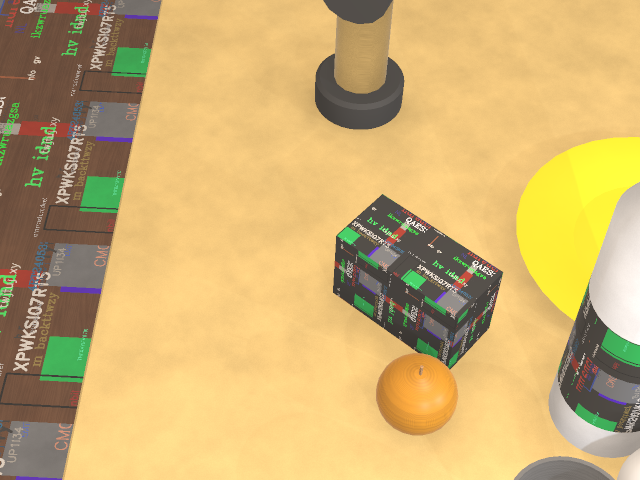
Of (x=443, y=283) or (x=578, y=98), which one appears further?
(x=578, y=98)

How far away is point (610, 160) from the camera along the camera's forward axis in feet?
3.525

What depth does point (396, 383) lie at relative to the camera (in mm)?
862

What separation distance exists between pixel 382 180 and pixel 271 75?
179mm

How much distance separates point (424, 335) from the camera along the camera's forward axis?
92.0cm

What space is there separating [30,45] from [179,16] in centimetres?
124.3

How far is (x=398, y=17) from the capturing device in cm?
121.5

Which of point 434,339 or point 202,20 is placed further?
point 202,20

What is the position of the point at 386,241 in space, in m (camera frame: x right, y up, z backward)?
(0.054, -0.001, -0.916)

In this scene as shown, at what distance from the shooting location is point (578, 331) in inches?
32.41

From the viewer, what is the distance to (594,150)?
107.9 cm

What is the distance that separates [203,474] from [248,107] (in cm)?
40.3

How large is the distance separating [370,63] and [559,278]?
0.268 meters

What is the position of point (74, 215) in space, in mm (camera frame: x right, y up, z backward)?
(-450, 45, -2066)

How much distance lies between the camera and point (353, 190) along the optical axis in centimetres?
105.7

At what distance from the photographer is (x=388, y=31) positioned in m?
1.046

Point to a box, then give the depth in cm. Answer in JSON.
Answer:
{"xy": [415, 281], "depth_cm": 89.1}

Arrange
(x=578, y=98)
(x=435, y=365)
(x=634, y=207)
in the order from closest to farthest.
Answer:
1. (x=634, y=207)
2. (x=435, y=365)
3. (x=578, y=98)
